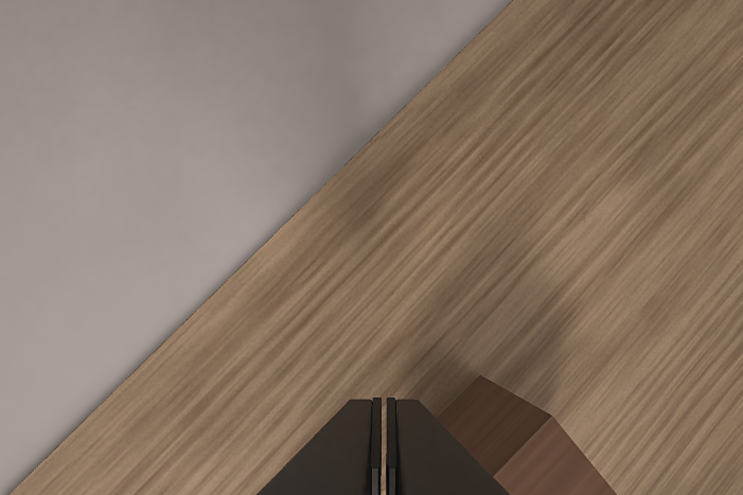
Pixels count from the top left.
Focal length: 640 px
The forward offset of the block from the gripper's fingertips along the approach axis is 0.007 meters.
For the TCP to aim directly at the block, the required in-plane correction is 0.029 meters right and 0.006 meters down.
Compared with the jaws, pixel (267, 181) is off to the left.
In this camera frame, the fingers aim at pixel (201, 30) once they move up.
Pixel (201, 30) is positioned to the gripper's left.
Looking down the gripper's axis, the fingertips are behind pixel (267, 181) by 0.040 meters.
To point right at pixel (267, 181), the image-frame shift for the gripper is up.
